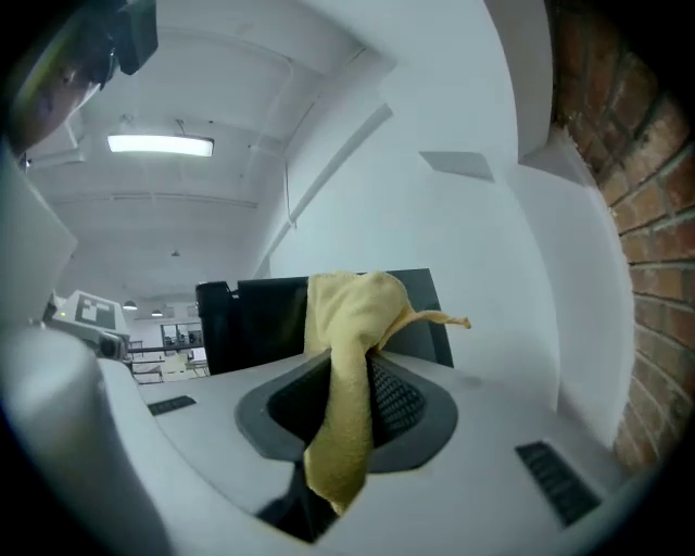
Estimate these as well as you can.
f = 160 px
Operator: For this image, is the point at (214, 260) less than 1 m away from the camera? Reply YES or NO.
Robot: NO.
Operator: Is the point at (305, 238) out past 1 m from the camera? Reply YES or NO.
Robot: YES.
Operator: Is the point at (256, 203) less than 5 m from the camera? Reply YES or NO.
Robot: YES.
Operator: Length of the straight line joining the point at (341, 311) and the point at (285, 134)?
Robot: Approx. 2.44 m.
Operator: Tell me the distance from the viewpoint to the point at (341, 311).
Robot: Approx. 0.11 m.
